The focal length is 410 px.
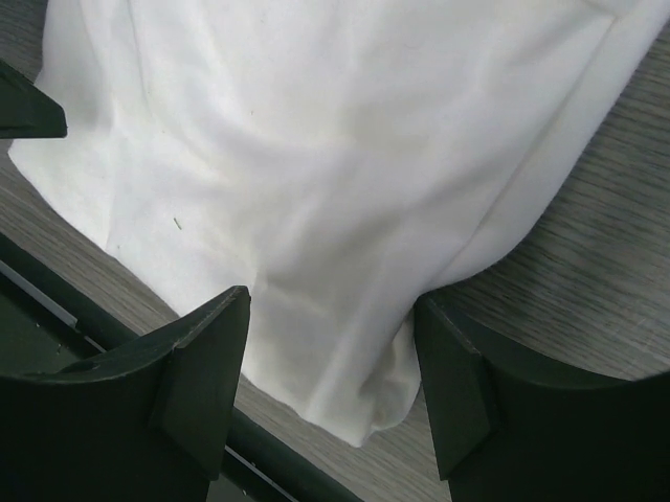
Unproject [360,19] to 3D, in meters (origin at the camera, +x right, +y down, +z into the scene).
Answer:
(0.007, -0.071, 0.124)

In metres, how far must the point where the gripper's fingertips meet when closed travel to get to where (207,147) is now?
0.075

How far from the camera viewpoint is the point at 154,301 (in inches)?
8.26

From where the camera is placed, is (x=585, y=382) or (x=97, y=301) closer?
(x=585, y=382)

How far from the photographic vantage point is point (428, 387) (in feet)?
0.410

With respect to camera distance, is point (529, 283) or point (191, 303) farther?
point (191, 303)

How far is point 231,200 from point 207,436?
0.084m

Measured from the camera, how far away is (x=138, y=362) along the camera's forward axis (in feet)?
0.258

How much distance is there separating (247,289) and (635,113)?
13.4 centimetres

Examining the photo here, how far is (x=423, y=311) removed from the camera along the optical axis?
0.132 m

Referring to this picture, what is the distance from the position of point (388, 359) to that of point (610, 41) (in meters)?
0.115

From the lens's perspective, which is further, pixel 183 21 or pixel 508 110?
pixel 183 21

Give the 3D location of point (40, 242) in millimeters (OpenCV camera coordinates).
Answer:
(-177, -5, 243)

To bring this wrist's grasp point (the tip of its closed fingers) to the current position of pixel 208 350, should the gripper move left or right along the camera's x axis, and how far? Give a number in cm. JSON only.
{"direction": "left", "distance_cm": 3.0}

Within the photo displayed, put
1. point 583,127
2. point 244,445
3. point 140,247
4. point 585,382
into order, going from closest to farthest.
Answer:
point 585,382 < point 583,127 < point 140,247 < point 244,445

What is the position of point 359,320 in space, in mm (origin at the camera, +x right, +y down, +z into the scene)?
(8, 24, 141)

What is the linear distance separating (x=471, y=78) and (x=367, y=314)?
0.079m

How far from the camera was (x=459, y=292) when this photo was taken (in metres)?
0.147

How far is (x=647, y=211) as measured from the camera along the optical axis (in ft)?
0.393

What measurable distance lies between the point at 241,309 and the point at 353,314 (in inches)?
1.50

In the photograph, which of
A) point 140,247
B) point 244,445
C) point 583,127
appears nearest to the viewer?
point 583,127

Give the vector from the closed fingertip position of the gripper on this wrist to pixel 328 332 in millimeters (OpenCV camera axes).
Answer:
(0, 11, -3)

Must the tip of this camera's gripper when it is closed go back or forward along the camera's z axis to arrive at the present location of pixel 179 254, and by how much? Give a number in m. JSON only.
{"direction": "forward", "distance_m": 0.020}

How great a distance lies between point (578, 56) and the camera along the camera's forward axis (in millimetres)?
109

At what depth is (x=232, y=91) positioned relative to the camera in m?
0.149

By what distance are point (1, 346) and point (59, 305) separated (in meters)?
0.061

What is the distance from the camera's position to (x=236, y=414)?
20.0 cm
